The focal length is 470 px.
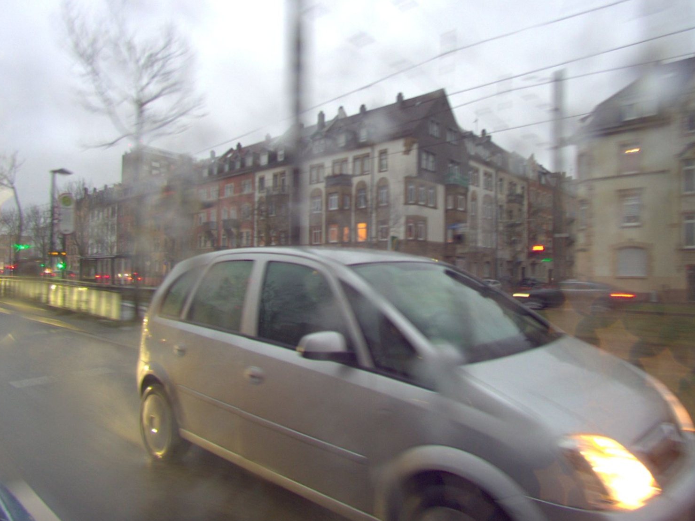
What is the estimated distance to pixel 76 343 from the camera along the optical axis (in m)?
9.61

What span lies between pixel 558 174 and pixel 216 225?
2344 inches

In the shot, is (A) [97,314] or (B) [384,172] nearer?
(A) [97,314]

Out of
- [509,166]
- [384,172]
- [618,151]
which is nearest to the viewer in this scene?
[509,166]

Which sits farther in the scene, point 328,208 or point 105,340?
point 328,208

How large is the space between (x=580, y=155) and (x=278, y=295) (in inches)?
1467

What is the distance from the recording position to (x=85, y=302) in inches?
520

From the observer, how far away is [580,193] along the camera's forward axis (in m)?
35.2

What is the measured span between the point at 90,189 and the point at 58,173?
114ft

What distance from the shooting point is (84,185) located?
156ft

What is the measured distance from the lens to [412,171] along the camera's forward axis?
4585 cm

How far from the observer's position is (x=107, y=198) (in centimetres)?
4988

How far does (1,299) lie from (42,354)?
49.4 ft

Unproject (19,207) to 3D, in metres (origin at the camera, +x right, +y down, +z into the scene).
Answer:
(-14.19, -2.24, 20.95)

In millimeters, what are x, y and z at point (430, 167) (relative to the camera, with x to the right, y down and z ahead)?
(8656, -9396, 48098)

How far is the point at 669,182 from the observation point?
99.9 feet

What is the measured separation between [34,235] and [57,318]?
49.6 metres

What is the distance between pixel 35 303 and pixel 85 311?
452cm

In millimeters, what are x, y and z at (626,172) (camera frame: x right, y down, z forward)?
(19939, -6117, 32589)

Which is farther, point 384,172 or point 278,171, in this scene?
point 278,171

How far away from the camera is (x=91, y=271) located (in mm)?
46223

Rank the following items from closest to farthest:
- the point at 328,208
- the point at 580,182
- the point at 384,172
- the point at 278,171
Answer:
1. the point at 580,182
2. the point at 384,172
3. the point at 328,208
4. the point at 278,171

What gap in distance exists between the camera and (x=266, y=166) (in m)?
62.4
